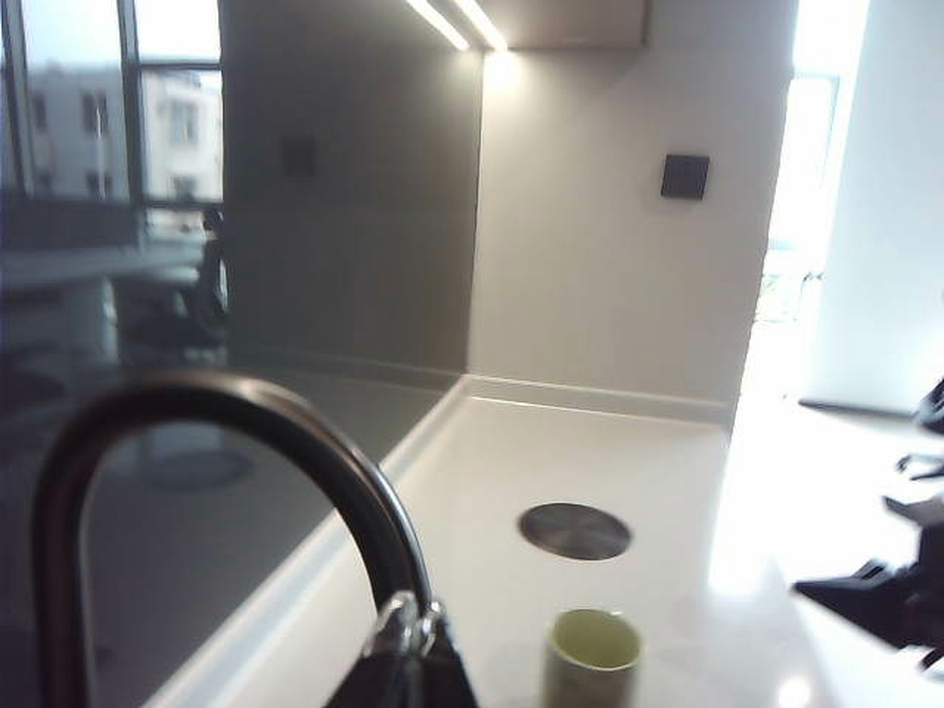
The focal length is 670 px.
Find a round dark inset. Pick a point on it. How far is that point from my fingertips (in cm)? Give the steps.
Where the fingertips would meet: at (419, 624), depth ≈ 9.5 cm
Round dark inset: at (578, 531), depth ≈ 97.5 cm
Ahead = object depth - fingertip depth = 97.5 - 9.5 = 88.0 cm
Right of the fingertips ≈ 14.6 cm
Down from the fingertips ≈ 21.8 cm
Total distance = sqrt(ahead^2 + right^2 + down^2) = sqrt(88.0^2 + 14.6^2 + 21.8^2) = 91.8 cm
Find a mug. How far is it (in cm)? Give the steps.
Location: (595, 648)
Edges: (546, 658), (639, 658)
Span in pixels = 639 - 546 = 93 px
True span ≈ 8.2 cm
Distance from the camera = focal length * true span / span in pixels = 670 * 8.2 / 93 = 59.1 cm
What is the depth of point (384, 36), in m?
0.89
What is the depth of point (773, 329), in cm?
388.8
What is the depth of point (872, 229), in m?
3.63
